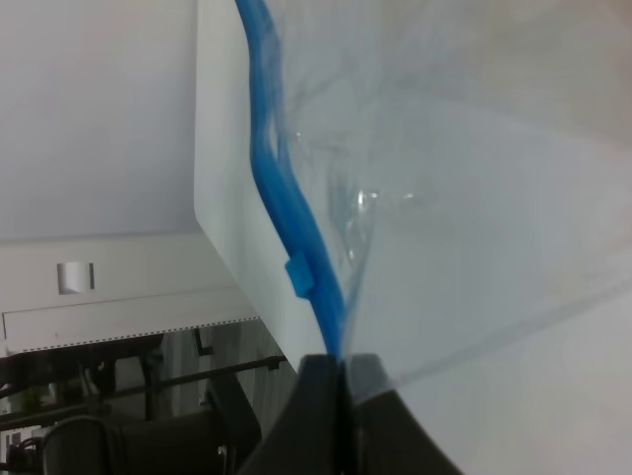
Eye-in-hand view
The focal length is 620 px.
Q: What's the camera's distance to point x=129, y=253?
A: 122.4 centimetres.
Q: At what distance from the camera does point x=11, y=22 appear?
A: 65.2 centimetres.
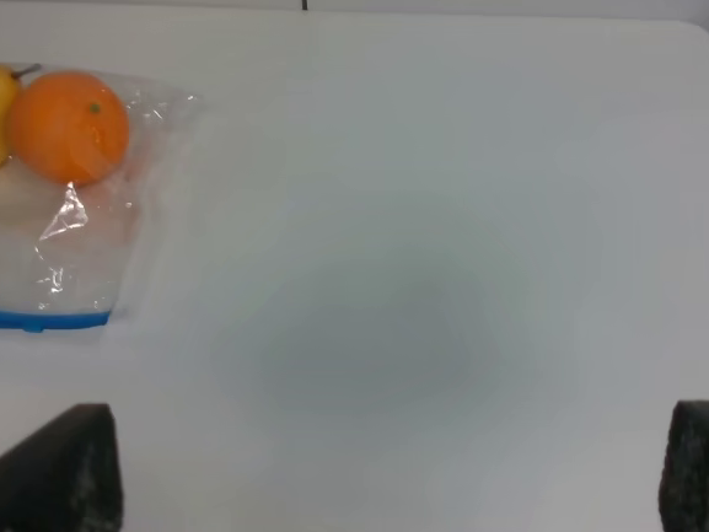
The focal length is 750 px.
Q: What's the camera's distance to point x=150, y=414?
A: 42.2 centimetres.
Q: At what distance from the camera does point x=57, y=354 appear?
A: 44.8 centimetres.
